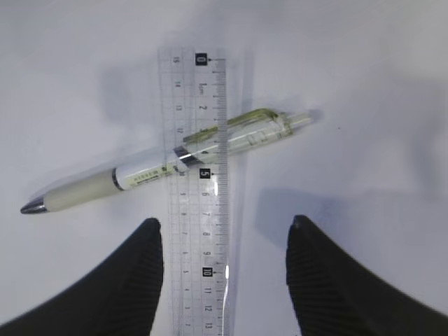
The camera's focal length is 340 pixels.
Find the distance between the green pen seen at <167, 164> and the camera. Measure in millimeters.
160

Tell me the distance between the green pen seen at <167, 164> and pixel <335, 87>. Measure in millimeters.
84

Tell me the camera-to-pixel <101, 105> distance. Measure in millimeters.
169

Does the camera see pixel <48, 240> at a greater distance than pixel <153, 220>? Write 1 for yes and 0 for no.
1

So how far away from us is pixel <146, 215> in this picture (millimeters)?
175

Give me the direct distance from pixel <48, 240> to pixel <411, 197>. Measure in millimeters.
182

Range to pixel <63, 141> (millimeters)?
174

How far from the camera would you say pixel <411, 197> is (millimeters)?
158

